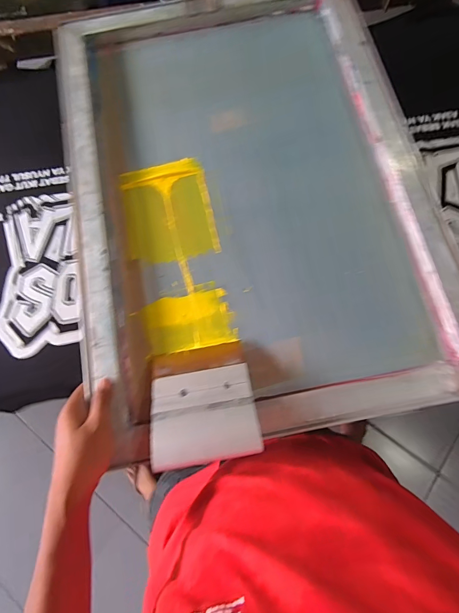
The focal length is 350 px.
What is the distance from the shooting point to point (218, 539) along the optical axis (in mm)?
320

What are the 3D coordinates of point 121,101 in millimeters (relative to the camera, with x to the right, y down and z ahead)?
(-168, -319, 512)

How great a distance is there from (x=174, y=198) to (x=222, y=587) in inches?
16.84

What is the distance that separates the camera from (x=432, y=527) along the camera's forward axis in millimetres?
287

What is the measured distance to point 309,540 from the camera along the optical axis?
278 millimetres

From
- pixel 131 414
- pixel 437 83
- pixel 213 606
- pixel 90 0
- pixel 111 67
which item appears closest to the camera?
pixel 213 606

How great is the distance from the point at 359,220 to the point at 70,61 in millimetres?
498

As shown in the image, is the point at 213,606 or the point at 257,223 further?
the point at 257,223

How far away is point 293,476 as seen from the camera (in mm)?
358

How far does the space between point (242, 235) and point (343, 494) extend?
31.5 cm

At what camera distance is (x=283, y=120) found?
0.493 metres

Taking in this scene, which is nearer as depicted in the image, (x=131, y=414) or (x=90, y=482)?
(x=90, y=482)

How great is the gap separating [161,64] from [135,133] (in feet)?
0.437

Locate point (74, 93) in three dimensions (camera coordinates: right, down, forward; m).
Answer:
(-0.233, -0.321, 0.492)

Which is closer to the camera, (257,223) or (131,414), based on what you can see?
(131,414)

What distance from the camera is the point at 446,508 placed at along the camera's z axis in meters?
1.291

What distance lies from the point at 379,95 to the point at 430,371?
38.7cm

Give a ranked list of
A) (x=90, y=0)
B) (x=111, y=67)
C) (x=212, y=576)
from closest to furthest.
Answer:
(x=212, y=576)
(x=111, y=67)
(x=90, y=0)

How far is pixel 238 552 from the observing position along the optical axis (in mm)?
295

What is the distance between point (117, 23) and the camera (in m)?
0.536

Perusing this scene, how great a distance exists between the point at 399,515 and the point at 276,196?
14.90 inches

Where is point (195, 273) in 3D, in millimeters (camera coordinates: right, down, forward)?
(-46, -46, 463)

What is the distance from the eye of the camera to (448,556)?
0.837 ft
